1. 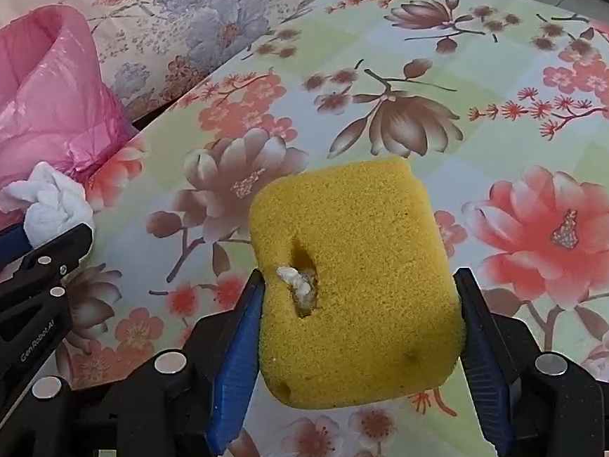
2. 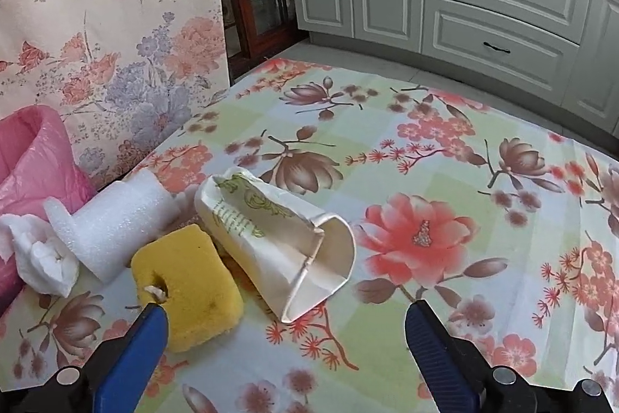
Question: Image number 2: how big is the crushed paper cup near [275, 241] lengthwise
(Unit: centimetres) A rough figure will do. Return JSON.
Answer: {"value_cm": 9}

